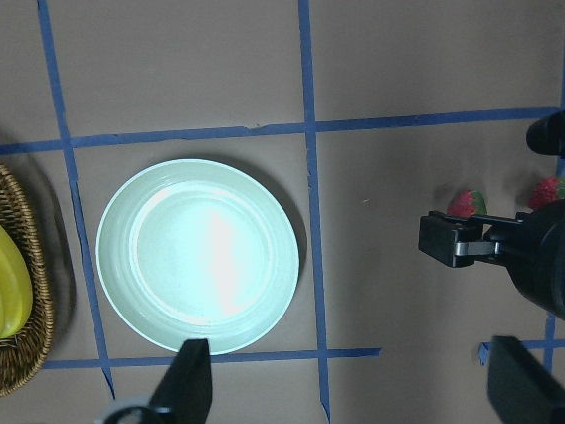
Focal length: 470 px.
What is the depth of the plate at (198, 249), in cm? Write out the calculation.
Actual span: about 19.7 cm
Opposite edges: (97, 246), (299, 265)
Apparent span = sqrt((299 - 97)^2 + (265 - 246)^2) = 203 px
Distance from the camera = focal length * actual span / apparent span = 470 * 19.7 / 203 = 45.6 cm
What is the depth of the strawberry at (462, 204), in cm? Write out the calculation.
Actual span: about 3.3 cm
Opposite edges: (447, 207), (483, 200)
Apparent span = sqrt((483 - 447)^2 + (207 - 200)^2) = 37 px
Distance from the camera = focal length * actual span / apparent span = 470 * 3.3 / 37 = 41.9 cm
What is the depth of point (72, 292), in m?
0.49
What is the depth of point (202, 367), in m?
0.13
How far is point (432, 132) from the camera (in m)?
0.44
